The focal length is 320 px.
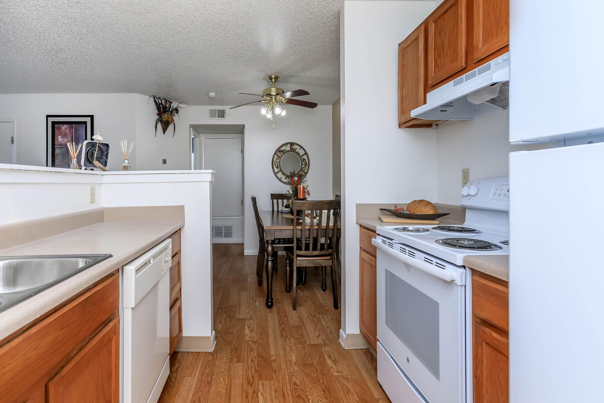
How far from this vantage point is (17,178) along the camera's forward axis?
140 cm

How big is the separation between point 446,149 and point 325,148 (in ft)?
10.7

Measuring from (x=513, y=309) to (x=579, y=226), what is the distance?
11.7 inches

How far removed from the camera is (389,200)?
91.5 inches

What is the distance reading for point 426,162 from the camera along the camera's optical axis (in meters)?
2.35

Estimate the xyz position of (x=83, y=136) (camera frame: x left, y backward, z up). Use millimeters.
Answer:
(3199, -4695, 957)

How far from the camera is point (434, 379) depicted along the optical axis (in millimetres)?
1217

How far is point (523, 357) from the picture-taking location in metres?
0.80

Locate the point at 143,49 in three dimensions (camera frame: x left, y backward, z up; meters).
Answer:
(1.56, -3.15, 1.49)

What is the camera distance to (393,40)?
2293mm

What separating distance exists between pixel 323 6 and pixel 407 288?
2.10 meters

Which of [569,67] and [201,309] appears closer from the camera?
[569,67]

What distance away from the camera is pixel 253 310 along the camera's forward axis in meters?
2.91

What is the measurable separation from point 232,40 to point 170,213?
176 cm

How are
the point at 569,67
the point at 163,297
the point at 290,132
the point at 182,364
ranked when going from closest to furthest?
the point at 569,67, the point at 163,297, the point at 182,364, the point at 290,132

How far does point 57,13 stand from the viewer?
2500mm

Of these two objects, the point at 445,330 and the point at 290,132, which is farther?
the point at 290,132

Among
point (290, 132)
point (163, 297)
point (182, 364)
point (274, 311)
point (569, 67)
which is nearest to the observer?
point (569, 67)

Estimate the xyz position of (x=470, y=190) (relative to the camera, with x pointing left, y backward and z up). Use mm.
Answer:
(-940, -1788, 60)

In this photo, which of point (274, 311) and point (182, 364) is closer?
point (182, 364)

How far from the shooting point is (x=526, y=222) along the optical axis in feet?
2.57

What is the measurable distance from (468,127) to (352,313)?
57.4 inches

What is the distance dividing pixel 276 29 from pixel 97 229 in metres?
2.11
